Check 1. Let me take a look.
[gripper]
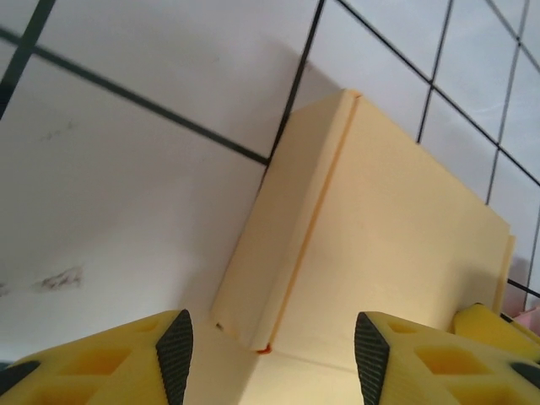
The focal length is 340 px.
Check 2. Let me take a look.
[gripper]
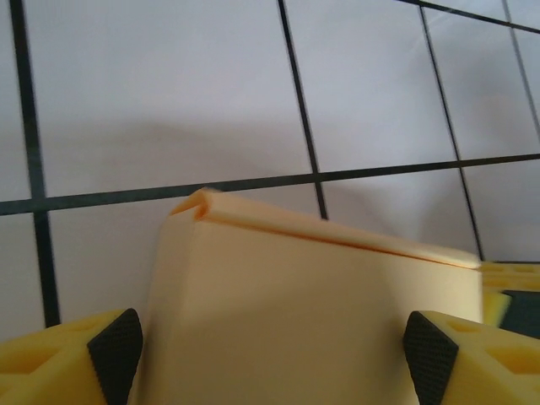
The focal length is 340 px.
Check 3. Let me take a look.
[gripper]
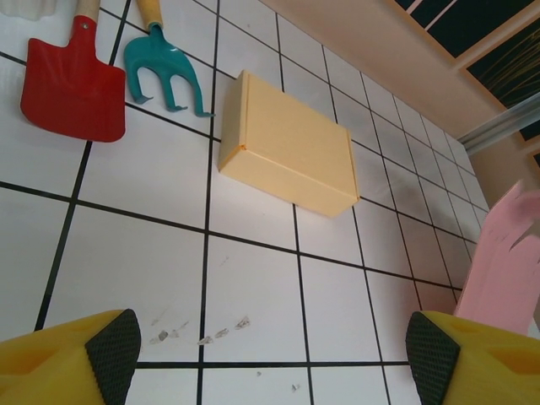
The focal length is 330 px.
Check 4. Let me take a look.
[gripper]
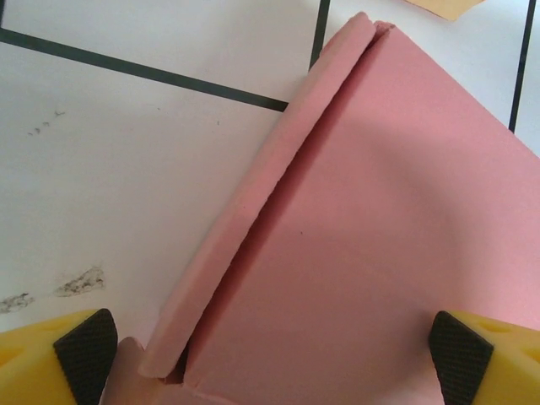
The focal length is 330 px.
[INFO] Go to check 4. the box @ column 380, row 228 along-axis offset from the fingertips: 0.9 centimetres
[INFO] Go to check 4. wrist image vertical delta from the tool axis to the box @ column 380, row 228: Up by 2.7 centimetres
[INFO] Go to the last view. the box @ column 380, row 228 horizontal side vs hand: Right
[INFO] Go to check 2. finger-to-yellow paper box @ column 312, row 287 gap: 2.0 centimetres
